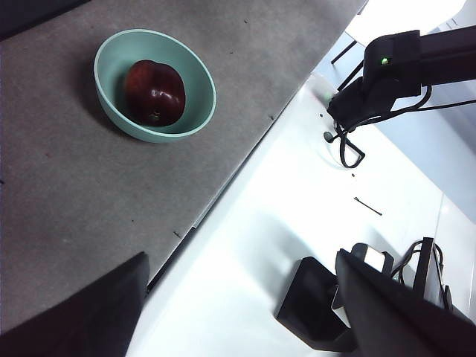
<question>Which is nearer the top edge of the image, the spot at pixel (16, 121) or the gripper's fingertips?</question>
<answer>the spot at pixel (16, 121)</answer>
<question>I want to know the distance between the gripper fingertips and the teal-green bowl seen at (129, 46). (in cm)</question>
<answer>31.7 cm</answer>
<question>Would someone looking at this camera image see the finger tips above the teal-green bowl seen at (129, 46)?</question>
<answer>no</answer>
